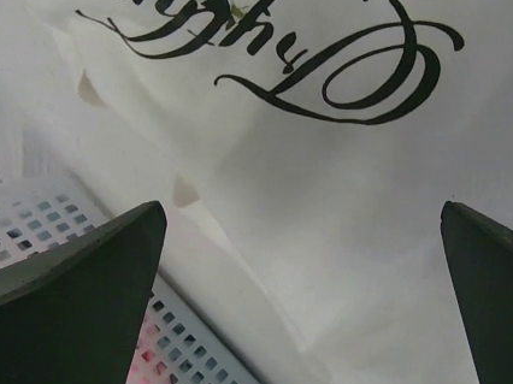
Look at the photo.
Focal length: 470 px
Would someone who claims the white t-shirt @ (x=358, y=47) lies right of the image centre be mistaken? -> no
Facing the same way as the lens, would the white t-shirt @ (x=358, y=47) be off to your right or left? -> right
